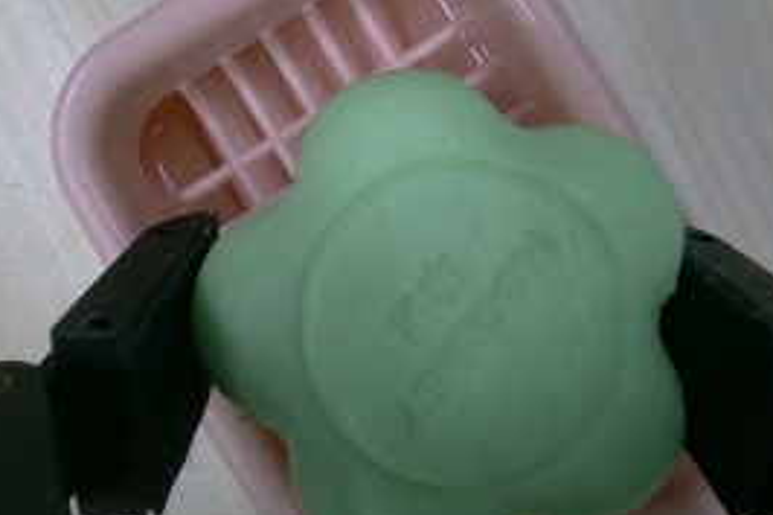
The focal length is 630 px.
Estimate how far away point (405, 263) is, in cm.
6.8
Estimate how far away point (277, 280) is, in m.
0.072
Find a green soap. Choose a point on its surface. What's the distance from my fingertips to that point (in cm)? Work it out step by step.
Where the fingertips would meet: pixel (408, 254), depth ≈ 11.2 cm
Green soap: pixel (425, 301), depth ≈ 6.8 cm
Forward = object depth − fingertip depth = 6.8 − 11.2 = -4.4 cm
Right of the fingertips ≈ -0.2 cm
Down from the fingertips ≈ 0.2 cm
Distance = √(forward² + right² + down²) = √((-4.4)² + (-0.2)² + 0.2²) = 4.4 cm
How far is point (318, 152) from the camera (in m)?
0.074
